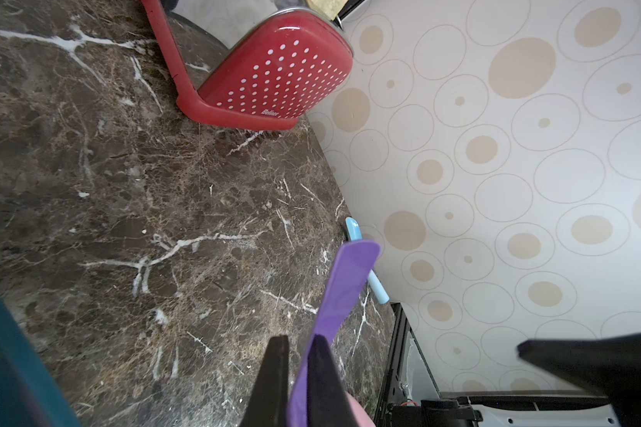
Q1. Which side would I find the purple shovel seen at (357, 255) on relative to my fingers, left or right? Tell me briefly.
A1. Looks like right.

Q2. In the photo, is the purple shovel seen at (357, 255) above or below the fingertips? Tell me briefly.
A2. The purple shovel seen at (357, 255) appears above the fingertips in the photo.

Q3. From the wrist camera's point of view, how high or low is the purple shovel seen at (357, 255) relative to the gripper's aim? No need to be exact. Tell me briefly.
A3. It's 3 centimeters up.

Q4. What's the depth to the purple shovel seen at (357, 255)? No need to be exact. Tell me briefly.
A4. Looks like 9 centimeters.

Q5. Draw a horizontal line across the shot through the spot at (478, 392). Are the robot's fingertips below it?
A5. No.

